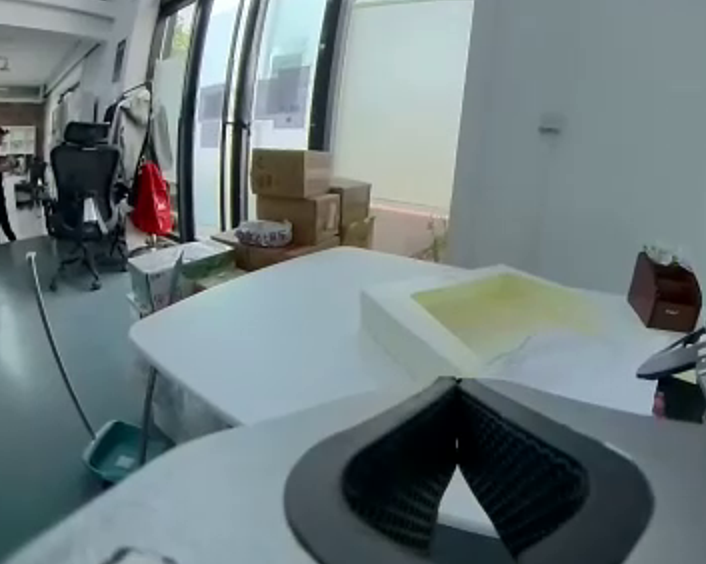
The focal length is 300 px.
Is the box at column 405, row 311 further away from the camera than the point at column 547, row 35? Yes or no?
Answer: no
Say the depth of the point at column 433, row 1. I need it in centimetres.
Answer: 120.2 centimetres or so.
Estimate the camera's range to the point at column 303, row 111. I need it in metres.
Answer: I'd say 1.841 metres.
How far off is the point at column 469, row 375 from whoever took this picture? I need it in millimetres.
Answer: Approximately 261 millimetres.
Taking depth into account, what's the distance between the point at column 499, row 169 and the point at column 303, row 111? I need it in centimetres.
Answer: I'd say 138.8 centimetres.
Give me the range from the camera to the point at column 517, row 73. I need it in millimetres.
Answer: It's about 887 millimetres away.
